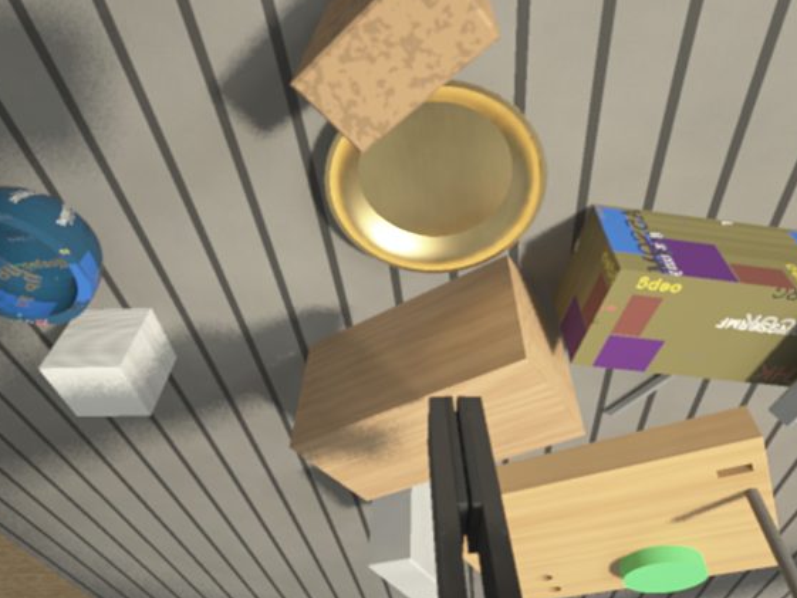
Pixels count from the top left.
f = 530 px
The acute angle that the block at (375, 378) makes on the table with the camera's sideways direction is 34°.
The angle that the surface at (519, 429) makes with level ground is 0°.
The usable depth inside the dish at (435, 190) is 0.9cm.
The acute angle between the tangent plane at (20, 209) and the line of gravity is 3°.
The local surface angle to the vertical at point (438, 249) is 54°.
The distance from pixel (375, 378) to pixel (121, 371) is 9.8cm.
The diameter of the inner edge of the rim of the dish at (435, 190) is 6.8cm.
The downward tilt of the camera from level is 46°.
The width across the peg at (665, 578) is 5.2cm.
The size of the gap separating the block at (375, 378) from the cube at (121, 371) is 6.4cm.
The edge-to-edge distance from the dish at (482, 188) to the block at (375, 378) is 1.0cm.
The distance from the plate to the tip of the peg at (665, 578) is 1.0cm.
